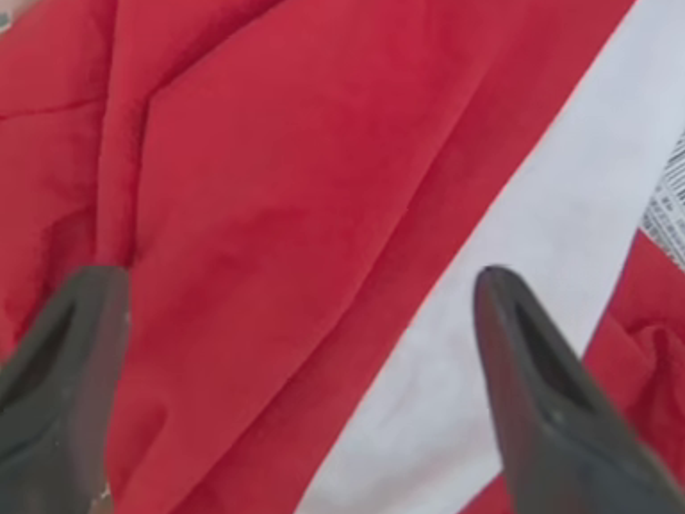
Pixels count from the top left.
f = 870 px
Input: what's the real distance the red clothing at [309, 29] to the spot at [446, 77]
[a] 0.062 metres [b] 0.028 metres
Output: b
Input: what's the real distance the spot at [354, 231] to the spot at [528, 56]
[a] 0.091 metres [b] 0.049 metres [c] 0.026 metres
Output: b
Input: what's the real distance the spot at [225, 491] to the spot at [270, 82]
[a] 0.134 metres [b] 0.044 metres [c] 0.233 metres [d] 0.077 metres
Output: d
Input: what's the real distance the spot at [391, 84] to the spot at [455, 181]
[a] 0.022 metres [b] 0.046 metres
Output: a
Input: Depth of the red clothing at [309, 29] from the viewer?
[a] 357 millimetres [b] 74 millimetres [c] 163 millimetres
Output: c
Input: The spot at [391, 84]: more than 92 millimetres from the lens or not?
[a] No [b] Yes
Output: b
